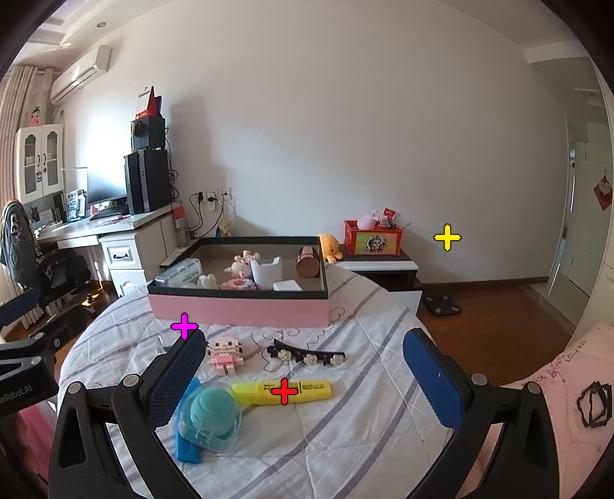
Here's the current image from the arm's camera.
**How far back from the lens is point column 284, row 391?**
Roughly 21.1 cm.

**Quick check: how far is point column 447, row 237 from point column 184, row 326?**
About 178.8 cm, straight-line.

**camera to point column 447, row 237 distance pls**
The camera is 153.9 cm from point column 447, row 237.

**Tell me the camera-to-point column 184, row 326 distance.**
It's about 31.4 cm away.

